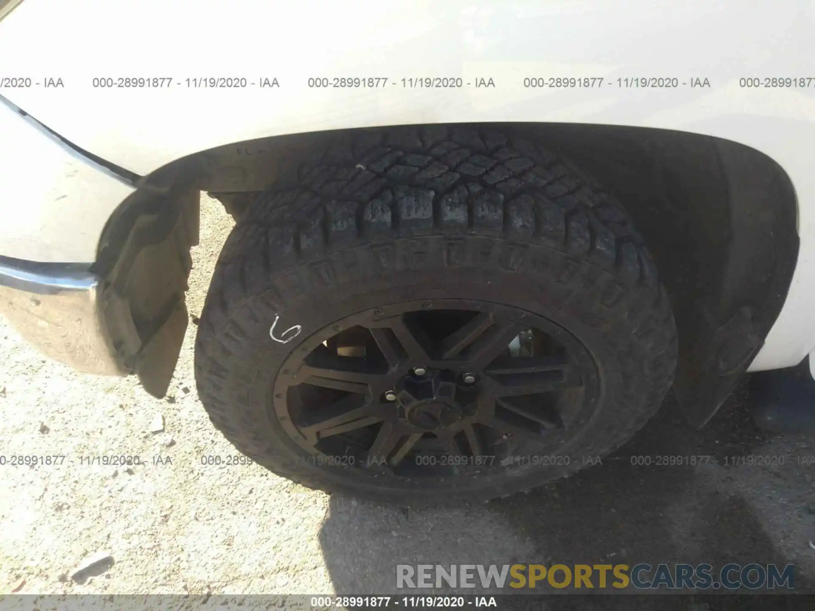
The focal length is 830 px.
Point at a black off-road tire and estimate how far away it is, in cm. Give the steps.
Location: (430, 256)
Opposite edges: (209, 298), (655, 269)
Apparent size = √((655 - 209)² + (298 - 269)²) = 447 px
Physical size ≈ 67.7 cm
Distance from the camera = focal length · physical size / apparent size = 830 · 67.7 / 447 = 125.7 cm
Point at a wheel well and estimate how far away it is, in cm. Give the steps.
Location: (647, 173)
Opposite edges: (153, 173), (794, 256)
Apparent size = √((794 - 153)² + (256 - 173)²) = 646 px
Physical size ≈ 107.8 cm
Distance from the camera = focal length · physical size / apparent size = 830 · 107.8 / 646 = 138.5 cm
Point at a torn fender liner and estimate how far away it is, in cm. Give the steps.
Location: (153, 289)
Opposite edges: (144, 387), (169, 193)
Apparent size = √((169 - 144)² + (387 - 193)²) = 196 px
Physical size ≈ 33.1 cm
Distance from the camera = focal length · physical size / apparent size = 830 · 33.1 / 196 = 140.2 cm
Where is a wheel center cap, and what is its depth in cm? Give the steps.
Location: (430, 400)
Opposite edges: (399, 385), (463, 416)
Apparent size = √((463 - 399)² + (416 - 385)²) = 71 px
Physical size ≈ 11.9 cm
Distance from the camera = focal length · physical size / apparent size = 830 · 11.9 / 71 = 139.1 cm
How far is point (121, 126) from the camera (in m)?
1.11
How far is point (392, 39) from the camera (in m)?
1.07
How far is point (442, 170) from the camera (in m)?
1.22
